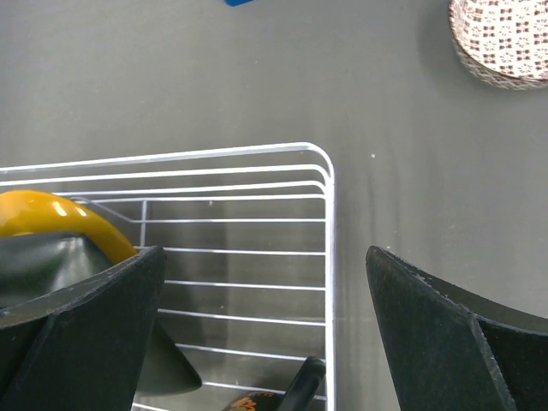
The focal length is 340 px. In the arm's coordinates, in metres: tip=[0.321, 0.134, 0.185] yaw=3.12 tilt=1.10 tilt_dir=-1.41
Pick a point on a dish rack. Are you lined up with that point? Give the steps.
Dish rack: pixel (241, 217)
Going straight down, the gripper lands at: (326, 264)
Offset right in the image ≈ -0.085 m
Offset up in the image ≈ 0.047 m
Image right, in the arm's axes = (cos(yaw), sin(yaw)) = (cos(3.12), sin(3.12)) = (-1.000, 0.022)
Image up, in the arm's axes = (-sin(yaw), cos(yaw)) = (-0.022, -1.000)
Move = offset right * image right + offset up * image up = -0.085 * (-1.000, 0.022) + 0.047 * (-0.022, -1.000) = (0.084, -0.049) m
Goal = tip + move = (0.321, 0.134) + (0.084, -0.049) = (0.405, 0.085) m
Length of the move = sqrt(0.084^2 + (-0.049)^2) = 0.097 m
Lined up (within 0.02 m)? 0.097 >= 0.02, so no
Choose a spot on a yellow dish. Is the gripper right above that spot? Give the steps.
Yellow dish: pixel (27, 211)
Going straight down, the gripper lands at: (326, 264)
Offset right in the image ≈ -0.232 m
Offset up in the image ≈ 0.041 m
Image right, in the arm's axes = (cos(yaw), sin(yaw)) = (cos(3.12), sin(3.12)) = (-1.000, 0.022)
Image up, in the arm's axes = (-sin(yaw), cos(yaw)) = (-0.022, -1.000)
Move = offset right * image right + offset up * image up = -0.232 * (-1.000, 0.022) + 0.041 * (-0.022, -1.000) = (0.231, -0.046) m
Goal = tip + move = (0.321, 0.134) + (0.231, -0.046) = (0.552, 0.088) m
Length of the move = sqrt(0.231^2 + (-0.046)^2) = 0.236 m
Lined up (within 0.02 m)? 0.236 >= 0.02, so no
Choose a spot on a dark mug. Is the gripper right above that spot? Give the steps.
Dark mug: pixel (297, 398)
Going straight down, the gripper lands at: (326, 264)
Offset right in the image ≈ -0.016 m
Offset up in the image ≈ -0.098 m
Image right, in the arm's axes = (cos(yaw), sin(yaw)) = (cos(3.12), sin(3.12)) = (-1.000, 0.022)
Image up, in the arm's axes = (-sin(yaw), cos(yaw)) = (-0.022, -1.000)
Move = offset right * image right + offset up * image up = -0.016 * (-1.000, 0.022) + (-0.098) * (-0.022, -1.000) = (0.018, 0.098) m
Goal = tip + move = (0.321, 0.134) + (0.018, 0.098) = (0.339, 0.232) m
Length of the move = sqrt(0.018^2 + 0.098^2) = 0.100 m
Lined up (within 0.02 m)? 0.100 >= 0.02, so no
